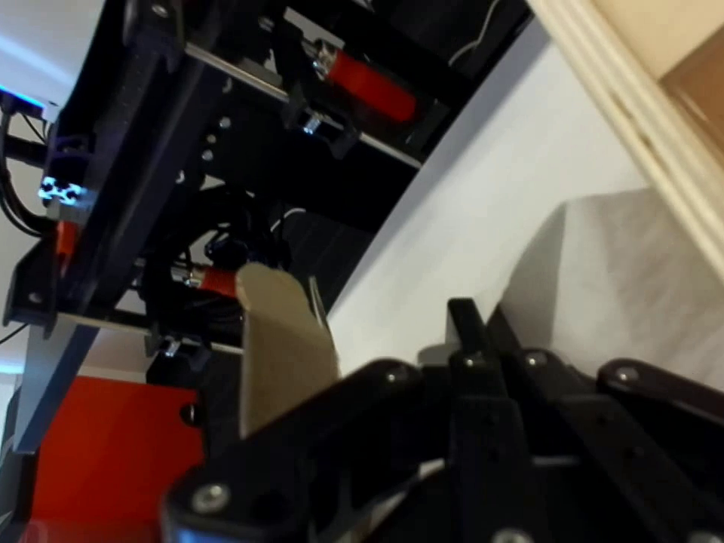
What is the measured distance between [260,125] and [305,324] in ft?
0.913

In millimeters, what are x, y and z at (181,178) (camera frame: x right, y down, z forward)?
(-138, -71, 427)

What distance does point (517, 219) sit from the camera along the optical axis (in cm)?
29.0

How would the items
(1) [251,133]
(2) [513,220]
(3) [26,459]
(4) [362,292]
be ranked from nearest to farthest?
(2) [513,220] → (4) [362,292] → (1) [251,133] → (3) [26,459]

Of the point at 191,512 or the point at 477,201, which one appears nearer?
the point at 191,512

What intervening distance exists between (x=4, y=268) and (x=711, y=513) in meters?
2.216

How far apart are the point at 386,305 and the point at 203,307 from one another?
18.0 cm

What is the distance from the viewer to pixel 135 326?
0.391m

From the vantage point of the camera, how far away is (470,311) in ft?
0.514

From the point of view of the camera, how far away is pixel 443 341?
312 mm

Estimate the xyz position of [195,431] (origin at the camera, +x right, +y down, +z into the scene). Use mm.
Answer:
(-618, 595, 2069)

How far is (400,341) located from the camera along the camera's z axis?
0.340 meters

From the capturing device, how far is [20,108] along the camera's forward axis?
19.11 inches

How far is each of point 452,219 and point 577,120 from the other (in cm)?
8.8

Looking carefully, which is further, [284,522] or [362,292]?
[362,292]

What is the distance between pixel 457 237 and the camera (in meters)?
0.322

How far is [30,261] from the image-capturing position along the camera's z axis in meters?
0.375

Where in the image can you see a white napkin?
[645,278]
